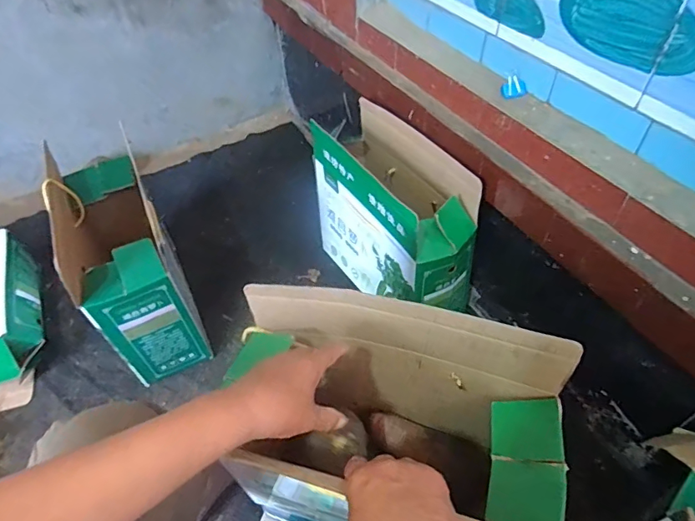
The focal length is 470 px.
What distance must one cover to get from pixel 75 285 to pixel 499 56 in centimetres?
72.3

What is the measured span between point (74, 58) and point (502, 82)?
0.992m

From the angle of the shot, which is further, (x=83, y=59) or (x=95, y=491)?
(x=83, y=59)

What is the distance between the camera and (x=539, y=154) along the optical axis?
642 millimetres

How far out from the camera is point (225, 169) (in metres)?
1.292

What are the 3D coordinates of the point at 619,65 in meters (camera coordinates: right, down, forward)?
(0.321, -0.230, 0.555)

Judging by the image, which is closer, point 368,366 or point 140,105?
point 368,366

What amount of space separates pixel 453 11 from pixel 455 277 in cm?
43.8

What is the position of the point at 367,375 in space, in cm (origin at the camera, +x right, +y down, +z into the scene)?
(2.5, 14.9, 61.0)

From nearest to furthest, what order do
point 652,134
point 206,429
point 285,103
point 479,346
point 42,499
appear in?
1. point 42,499
2. point 206,429
3. point 479,346
4. point 652,134
5. point 285,103

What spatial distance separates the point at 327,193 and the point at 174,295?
36.7cm

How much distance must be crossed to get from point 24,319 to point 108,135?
0.566m

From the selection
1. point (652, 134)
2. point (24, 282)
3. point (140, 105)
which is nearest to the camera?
point (652, 134)

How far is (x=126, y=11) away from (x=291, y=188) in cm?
55.6

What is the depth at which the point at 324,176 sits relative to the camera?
3.137ft

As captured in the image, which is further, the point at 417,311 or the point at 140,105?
the point at 140,105

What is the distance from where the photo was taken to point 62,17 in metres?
1.046

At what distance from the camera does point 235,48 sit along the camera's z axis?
1268 mm

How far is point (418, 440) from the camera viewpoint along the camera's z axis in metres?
0.627

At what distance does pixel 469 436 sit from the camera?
0.601 m

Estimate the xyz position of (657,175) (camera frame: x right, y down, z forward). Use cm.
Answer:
(36.4, -9.9, 55.1)

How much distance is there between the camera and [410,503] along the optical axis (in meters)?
0.328

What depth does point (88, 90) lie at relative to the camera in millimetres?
1170
